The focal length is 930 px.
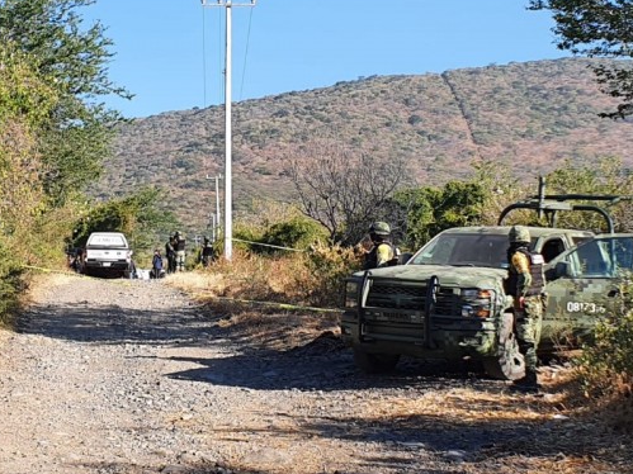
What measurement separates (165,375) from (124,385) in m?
0.77

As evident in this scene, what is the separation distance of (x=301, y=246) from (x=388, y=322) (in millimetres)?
23116

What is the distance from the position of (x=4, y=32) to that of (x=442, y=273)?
2261 cm

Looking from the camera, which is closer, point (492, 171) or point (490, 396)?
point (490, 396)

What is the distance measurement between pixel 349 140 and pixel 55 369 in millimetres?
61370

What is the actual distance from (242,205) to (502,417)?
57385 mm

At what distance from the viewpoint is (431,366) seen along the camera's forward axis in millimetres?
11404

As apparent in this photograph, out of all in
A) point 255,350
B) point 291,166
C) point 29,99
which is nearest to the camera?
point 255,350

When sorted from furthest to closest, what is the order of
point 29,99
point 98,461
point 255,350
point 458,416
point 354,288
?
point 29,99 → point 255,350 → point 354,288 → point 458,416 → point 98,461

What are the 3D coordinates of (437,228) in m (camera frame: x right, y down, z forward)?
(2.75, -0.19, 21.51)

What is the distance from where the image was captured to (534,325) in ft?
32.2

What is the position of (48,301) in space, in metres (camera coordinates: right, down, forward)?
(-6.25, 1.50, 21.30)

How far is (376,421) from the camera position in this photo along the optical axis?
28.1 feet

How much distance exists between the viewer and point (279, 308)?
1734 centimetres

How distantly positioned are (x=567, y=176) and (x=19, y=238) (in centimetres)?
1018

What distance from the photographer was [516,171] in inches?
2357

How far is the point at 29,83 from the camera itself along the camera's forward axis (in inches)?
674

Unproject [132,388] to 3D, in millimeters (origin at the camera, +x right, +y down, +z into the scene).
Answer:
(-2079, 1716, 10380)

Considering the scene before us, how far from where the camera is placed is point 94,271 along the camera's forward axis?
119ft

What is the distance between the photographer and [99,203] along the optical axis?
184 feet

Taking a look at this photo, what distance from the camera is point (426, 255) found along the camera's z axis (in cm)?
1145

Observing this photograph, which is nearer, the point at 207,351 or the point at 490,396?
the point at 490,396
